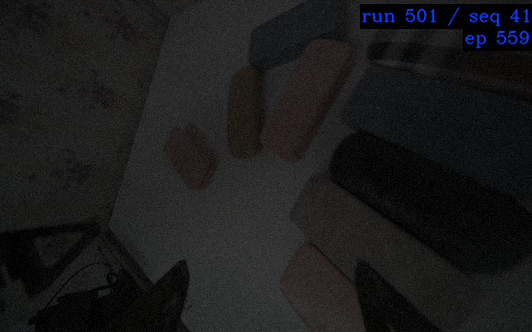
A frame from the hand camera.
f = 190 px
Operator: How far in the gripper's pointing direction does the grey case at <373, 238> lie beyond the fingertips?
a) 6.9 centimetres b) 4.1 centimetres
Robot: a
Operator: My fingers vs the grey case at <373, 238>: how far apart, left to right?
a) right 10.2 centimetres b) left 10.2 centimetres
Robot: a
